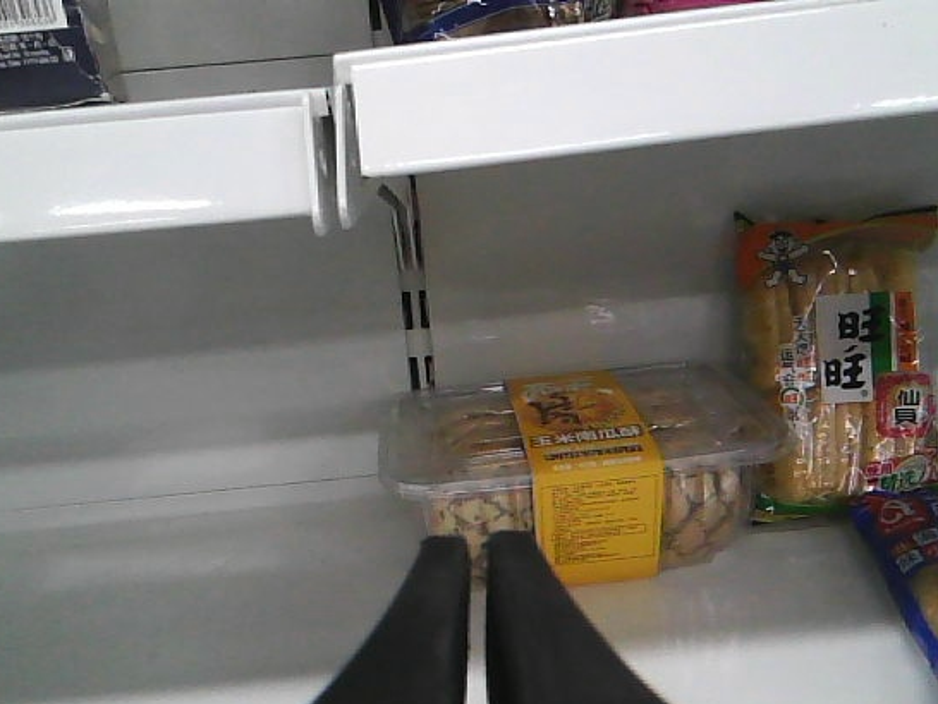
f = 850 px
The yellow label appears at a camera distance of 46.7 centimetres.
The true width of the yellow label is 7.1 centimetres.
